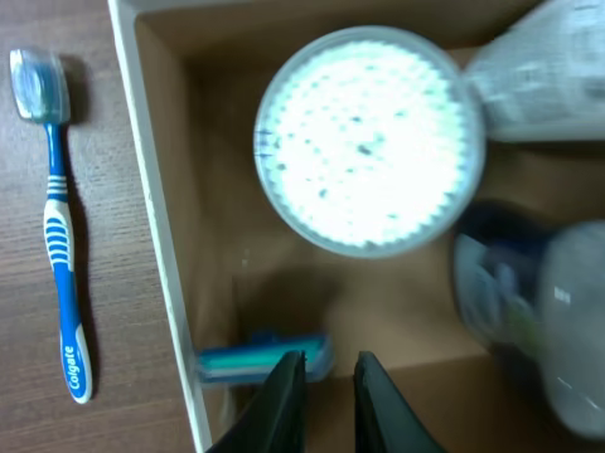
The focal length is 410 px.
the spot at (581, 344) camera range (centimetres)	12.8
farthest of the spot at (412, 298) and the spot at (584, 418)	spot at (412, 298)
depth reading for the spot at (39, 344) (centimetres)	24.0
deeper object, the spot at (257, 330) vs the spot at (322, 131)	spot at (257, 330)
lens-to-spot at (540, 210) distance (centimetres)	23.3
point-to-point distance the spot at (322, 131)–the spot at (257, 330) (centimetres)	13.7
